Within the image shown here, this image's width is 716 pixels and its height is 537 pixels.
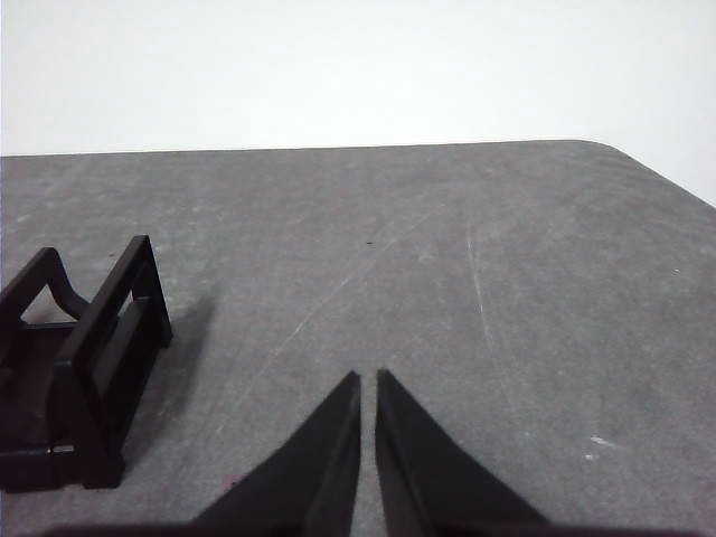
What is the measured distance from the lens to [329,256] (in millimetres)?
441

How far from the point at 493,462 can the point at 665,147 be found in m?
0.67

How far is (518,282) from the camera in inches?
16.05

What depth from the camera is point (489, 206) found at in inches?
21.18

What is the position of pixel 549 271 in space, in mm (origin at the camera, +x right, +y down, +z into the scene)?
(153, 4, 422)

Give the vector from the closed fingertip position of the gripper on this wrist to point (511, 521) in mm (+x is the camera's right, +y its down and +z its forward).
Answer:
(18, 3, -58)

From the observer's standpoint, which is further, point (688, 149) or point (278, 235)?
point (688, 149)

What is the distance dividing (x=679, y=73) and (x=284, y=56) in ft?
1.75

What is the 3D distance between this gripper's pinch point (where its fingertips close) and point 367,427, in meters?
0.17

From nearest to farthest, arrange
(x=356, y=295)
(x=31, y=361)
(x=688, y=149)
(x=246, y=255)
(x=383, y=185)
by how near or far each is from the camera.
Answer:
1. (x=31, y=361)
2. (x=356, y=295)
3. (x=246, y=255)
4. (x=383, y=185)
5. (x=688, y=149)

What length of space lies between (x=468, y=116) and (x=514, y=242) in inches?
11.66

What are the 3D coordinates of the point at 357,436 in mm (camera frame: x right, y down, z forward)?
(-2, 36, 107)

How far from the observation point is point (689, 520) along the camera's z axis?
0.757 ft

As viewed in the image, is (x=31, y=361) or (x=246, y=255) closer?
(x=31, y=361)

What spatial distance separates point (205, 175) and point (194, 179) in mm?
19

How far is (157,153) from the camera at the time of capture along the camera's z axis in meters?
0.68

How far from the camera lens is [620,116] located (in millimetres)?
714

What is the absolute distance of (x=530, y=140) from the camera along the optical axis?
732 mm

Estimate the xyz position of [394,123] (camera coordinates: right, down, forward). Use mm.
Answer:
(38, -198, 695)

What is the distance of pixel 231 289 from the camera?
15.57 inches

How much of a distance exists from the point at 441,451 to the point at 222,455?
0.688 feet

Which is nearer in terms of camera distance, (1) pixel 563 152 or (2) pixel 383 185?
(2) pixel 383 185

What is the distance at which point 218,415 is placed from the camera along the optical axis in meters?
0.28

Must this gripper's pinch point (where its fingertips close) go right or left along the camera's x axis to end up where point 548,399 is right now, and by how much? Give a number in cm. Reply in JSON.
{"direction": "right", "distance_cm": 10.5}

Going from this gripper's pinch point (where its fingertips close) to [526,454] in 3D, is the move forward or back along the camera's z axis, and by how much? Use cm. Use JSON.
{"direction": "forward", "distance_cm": 13.9}

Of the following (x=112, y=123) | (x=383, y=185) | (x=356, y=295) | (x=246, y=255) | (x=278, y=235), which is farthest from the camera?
(x=112, y=123)

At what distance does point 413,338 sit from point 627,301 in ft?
0.56
